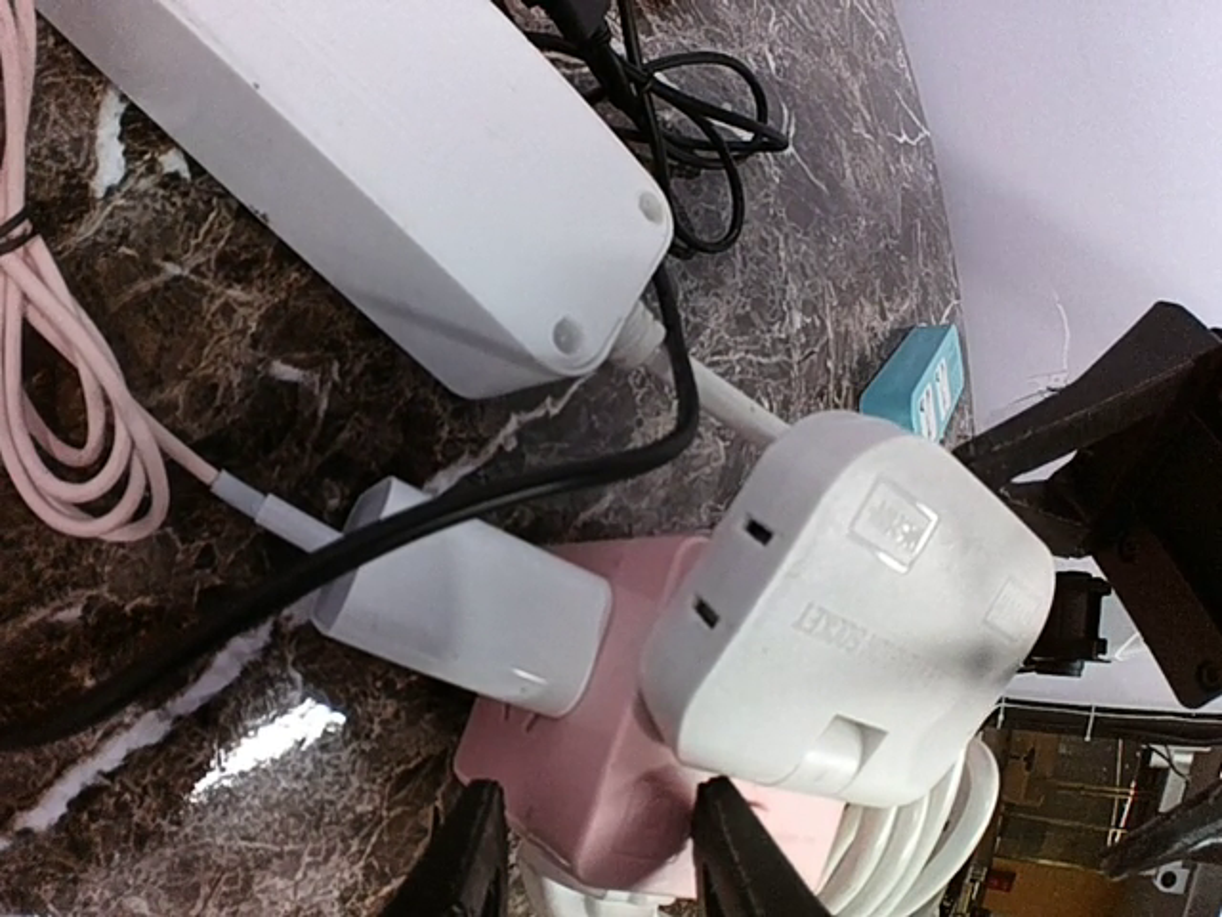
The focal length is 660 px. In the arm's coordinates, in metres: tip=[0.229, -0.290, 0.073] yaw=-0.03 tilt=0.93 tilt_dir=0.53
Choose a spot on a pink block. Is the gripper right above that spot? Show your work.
Pink block: pixel (600, 793)
Spot straight below the gripper: (610, 809)
Error right in the picture ≈ -0.004 m
Error up in the picture ≈ 0.006 m
Picture right, in the arm's axes = (cos(yaw), sin(yaw)) = (cos(-0.03), sin(-0.03)) = (1.000, -0.030)
Picture up, in the arm's axes = (-sin(yaw), cos(yaw)) = (0.030, 1.000)
Move = error right × picture right + error up × picture up = -0.004 × (1.000, -0.030) + 0.006 × (0.030, 1.000) = (-0.004, 0.006) m
Target = tip + move = (0.229, -0.290) + (-0.004, 0.006) = (0.225, -0.284) m
Distance to move = √((-0.004)² + 0.006²) = 0.007 m
Lined up (within 0.02 m)? 0.007 < 0.02, so yes
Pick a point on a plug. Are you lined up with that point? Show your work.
Plug: pixel (860, 612)
Spot straight below the gripper: (610, 809)
Error right in the picture ≈ 0.013 m
Error up in the picture ≈ 0.033 m
Picture right, in the arm's axes = (cos(yaw), sin(yaw)) = (cos(-0.03), sin(-0.03)) = (1.000, -0.030)
Picture up, in the arm's axes = (-sin(yaw), cos(yaw)) = (0.030, 1.000)
Move = error right × picture right + error up × picture up = 0.013 × (1.000, -0.030) + 0.033 × (0.030, 1.000) = (0.014, 0.033) m
Target = tip + move = (0.229, -0.290) + (0.014, 0.033) = (0.243, -0.257) m
Distance to move = √(0.014² + 0.033²) = 0.036 m
Lined up (within 0.02 m)? 0.036 ≥ 0.02, so no
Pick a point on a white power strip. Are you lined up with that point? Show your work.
White power strip: pixel (405, 142)
Spot straight below the gripper: (610, 809)
Error right in the picture ≈ -0.025 m
Error up in the picture ≈ 0.102 m
Picture right, in the arm's axes = (cos(yaw), sin(yaw)) = (cos(-0.03), sin(-0.03)) = (1.000, -0.030)
Picture up, in the arm's axes = (-sin(yaw), cos(yaw)) = (0.030, 1.000)
Move = error right × picture right + error up × picture up = -0.025 × (1.000, -0.030) + 0.102 × (0.030, 1.000) = (-0.022, 0.103) m
Target = tip + move = (0.229, -0.290) + (-0.022, 0.103) = (0.207, -0.187) m
Distance to move = √((-0.022)² + 0.103²) = 0.105 m
Lined up (within 0.02 m)? 0.105 ≥ 0.02, so no
